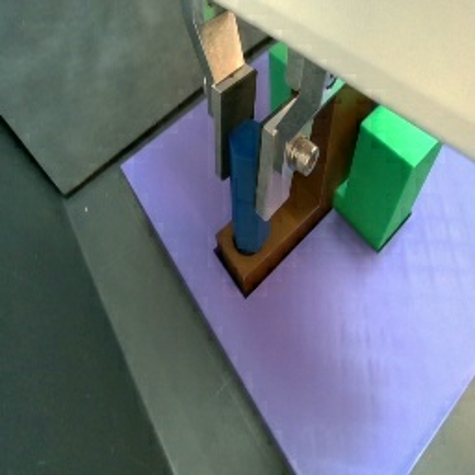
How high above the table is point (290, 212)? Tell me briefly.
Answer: Point (290, 212) is 6.5cm above the table.
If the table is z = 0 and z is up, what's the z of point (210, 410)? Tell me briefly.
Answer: Measured up from the table, point (210, 410) is at 0.0cm.
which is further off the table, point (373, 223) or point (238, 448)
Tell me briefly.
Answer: Of point (373, 223) and point (238, 448), point (373, 223) is higher.
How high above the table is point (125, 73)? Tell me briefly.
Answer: Relative to the table, the height of point (125, 73) is 4.3cm.
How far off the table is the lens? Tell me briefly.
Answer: The camera is 21.4cm above the table.
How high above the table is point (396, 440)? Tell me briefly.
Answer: Point (396, 440) is 5.2cm above the table.
